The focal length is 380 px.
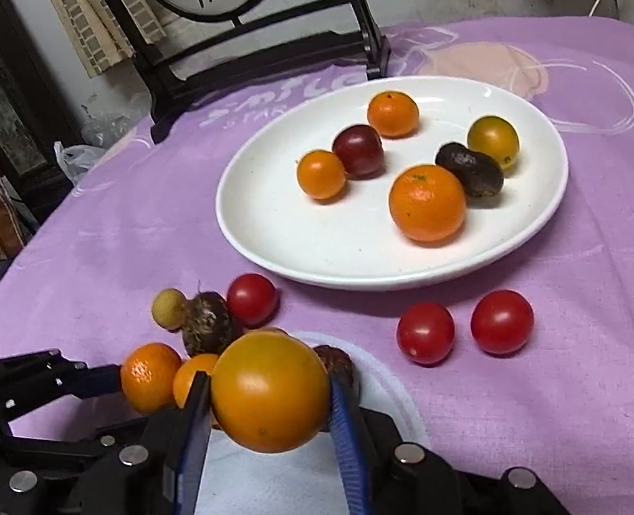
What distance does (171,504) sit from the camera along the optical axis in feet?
0.206

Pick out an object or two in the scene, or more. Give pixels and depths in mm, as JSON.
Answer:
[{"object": "yellow-orange round fruit", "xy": [270, 389], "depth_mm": 103}, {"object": "white plate", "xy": [537, 226], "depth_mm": 172}]

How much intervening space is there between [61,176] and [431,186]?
5.495 feet

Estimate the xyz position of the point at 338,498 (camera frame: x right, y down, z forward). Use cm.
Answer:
(1.2, 10.5, 14.5)

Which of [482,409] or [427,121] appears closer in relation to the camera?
[482,409]

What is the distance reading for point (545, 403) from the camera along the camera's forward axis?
0.143m

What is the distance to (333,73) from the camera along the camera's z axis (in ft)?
1.538

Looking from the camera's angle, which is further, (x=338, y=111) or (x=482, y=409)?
(x=338, y=111)

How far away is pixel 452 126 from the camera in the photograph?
304 mm

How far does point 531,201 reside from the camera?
21.5 centimetres

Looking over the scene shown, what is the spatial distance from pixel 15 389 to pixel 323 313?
18.4cm

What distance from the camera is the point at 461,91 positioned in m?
0.306

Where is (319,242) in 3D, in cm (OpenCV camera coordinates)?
(0.2, -1.0, 25.3)

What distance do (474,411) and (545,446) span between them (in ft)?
0.127

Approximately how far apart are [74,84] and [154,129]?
119.7 centimetres

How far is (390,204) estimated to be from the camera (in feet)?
0.718

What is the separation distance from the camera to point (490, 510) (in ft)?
0.210

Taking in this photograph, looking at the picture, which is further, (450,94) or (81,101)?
(81,101)
